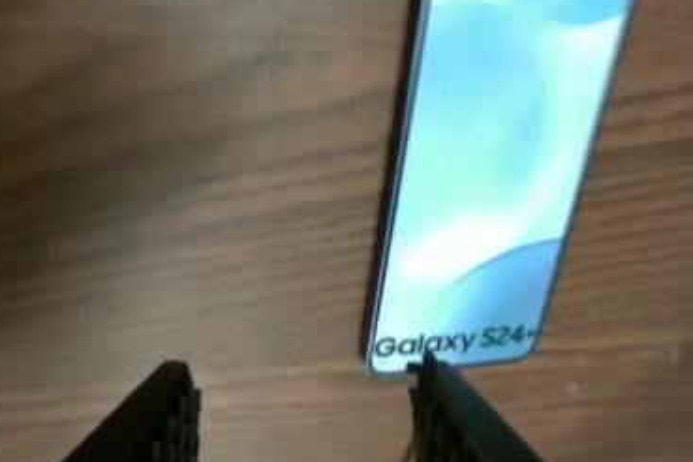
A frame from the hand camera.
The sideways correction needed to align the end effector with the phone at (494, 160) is 7.2 centimetres to the right.
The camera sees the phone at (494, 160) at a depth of 21.2 centimetres.
